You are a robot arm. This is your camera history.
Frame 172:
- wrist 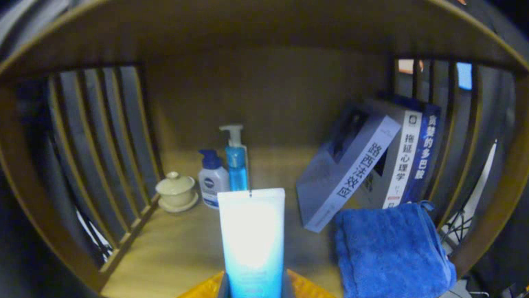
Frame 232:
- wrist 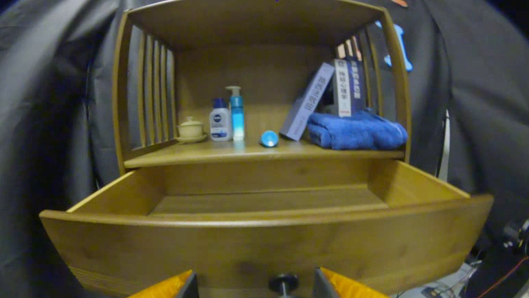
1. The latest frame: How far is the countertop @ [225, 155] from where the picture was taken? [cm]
36.7
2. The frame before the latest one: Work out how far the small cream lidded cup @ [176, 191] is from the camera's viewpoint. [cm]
41.2
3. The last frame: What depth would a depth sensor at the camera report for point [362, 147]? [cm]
37.7
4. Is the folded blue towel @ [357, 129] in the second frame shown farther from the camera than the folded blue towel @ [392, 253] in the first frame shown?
Yes.
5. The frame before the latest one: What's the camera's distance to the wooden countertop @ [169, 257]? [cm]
30.6
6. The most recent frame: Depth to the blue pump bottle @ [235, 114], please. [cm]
63.4
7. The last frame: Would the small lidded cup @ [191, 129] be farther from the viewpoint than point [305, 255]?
Yes.
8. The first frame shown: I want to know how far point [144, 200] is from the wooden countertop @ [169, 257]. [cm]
16.8
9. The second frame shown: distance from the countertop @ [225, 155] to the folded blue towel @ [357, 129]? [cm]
23.3
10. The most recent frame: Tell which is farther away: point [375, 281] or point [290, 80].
point [290, 80]
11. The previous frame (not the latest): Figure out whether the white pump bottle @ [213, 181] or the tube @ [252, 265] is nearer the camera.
tube
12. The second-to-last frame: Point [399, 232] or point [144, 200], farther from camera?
point [144, 200]
